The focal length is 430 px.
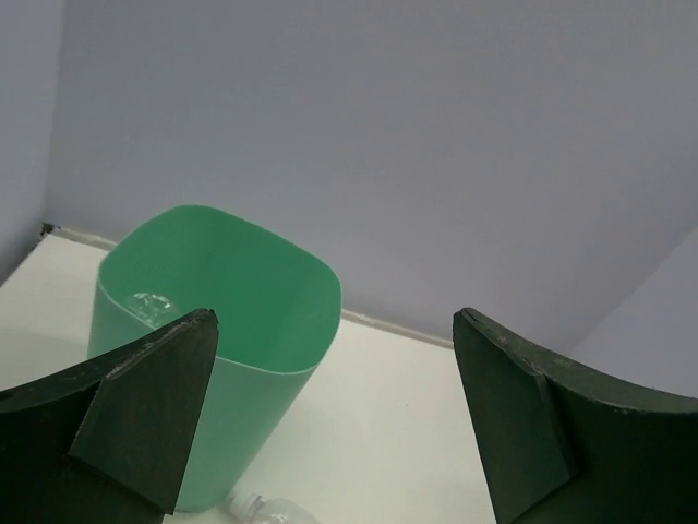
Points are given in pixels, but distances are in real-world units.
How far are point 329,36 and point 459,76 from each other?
211 mm

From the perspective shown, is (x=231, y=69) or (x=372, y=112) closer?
(x=231, y=69)

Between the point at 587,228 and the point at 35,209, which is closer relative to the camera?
the point at 35,209

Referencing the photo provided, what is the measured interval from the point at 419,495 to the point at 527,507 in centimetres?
59.6

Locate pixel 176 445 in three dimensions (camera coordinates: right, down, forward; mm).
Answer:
(-48, 48, 115)

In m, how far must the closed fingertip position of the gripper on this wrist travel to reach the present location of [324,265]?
0.349

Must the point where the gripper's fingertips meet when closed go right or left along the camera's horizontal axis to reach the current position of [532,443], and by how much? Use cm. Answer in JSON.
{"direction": "right", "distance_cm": 4.3}

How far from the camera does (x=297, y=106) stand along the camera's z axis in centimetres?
66.5

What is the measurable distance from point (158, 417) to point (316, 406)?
58.3 centimetres

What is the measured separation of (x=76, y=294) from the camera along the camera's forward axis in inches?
24.74

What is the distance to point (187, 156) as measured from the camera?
0.690 meters

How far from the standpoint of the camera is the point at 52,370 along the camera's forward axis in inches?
20.47

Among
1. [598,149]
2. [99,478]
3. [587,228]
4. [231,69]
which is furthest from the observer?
[587,228]

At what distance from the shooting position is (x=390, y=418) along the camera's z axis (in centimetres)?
71.1

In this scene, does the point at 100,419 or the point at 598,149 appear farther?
the point at 598,149

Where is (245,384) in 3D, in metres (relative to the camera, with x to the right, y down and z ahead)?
(-0.083, 0.091, 0.333)

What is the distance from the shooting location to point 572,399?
7.1 centimetres

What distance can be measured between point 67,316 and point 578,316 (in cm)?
103.7

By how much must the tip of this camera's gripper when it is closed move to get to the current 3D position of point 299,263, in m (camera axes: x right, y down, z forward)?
(-0.057, -0.022, 0.358)

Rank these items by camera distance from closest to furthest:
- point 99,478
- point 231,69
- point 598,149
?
point 99,478, point 231,69, point 598,149

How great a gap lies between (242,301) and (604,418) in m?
0.508

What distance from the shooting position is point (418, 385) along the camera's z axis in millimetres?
813

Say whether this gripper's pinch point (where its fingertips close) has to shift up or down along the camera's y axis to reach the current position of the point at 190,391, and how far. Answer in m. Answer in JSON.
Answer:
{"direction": "down", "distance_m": 0.020}

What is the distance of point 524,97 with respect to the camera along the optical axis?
2.284ft

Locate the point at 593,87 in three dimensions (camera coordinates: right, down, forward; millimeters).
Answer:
(401, -299, 700)

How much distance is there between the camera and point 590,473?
6.7cm

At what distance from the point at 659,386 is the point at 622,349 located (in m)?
0.115
